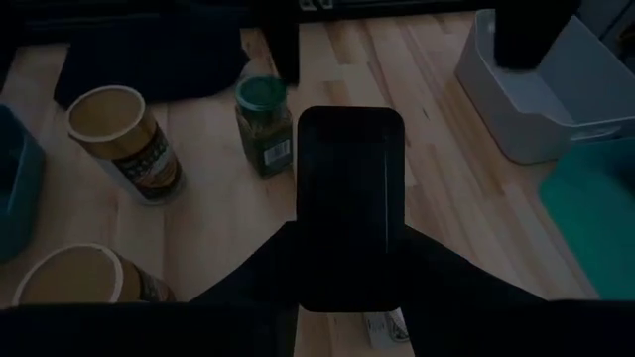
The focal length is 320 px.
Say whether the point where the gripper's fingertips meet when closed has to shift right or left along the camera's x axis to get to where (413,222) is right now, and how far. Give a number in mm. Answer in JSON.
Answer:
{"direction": "right", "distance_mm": 89}

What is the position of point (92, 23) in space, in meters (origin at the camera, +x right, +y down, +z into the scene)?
(-0.321, -0.222, 0.453)

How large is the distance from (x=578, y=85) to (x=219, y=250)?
48.7 cm

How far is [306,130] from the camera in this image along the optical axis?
0.090 metres

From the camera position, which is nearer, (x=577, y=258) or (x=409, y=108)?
(x=577, y=258)

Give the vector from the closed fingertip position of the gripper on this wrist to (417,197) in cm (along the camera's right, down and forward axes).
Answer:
(9.8, 0.1, 24.9)

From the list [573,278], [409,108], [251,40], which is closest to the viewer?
[573,278]

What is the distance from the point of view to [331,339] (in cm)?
28.0

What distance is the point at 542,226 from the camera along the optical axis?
0.350 metres

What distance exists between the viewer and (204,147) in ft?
1.228

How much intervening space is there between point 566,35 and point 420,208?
1.057 feet

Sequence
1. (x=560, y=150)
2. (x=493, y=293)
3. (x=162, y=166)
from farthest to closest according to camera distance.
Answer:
(x=560, y=150)
(x=162, y=166)
(x=493, y=293)

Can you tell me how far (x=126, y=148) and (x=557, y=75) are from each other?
0.533 meters

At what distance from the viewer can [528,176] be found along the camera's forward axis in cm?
38.3

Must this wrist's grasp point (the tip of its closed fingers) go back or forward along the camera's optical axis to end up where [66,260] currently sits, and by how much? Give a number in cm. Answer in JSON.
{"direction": "forward", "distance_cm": 8.4}

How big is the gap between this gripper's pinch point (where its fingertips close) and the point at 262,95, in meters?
0.199

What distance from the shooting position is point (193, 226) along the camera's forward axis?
32.4cm

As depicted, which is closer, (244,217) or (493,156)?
(244,217)

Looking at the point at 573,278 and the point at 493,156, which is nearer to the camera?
the point at 573,278

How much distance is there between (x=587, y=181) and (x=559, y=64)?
0.561 ft

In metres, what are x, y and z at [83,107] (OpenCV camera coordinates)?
(-0.188, -0.058, 0.256)

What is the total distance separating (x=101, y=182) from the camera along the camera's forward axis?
0.343 metres

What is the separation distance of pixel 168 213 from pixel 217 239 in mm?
60

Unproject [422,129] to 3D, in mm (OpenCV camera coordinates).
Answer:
(130, -64, 410)

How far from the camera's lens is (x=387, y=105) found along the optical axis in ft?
1.397

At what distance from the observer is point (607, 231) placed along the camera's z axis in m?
0.348

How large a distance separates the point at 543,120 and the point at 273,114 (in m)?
0.273
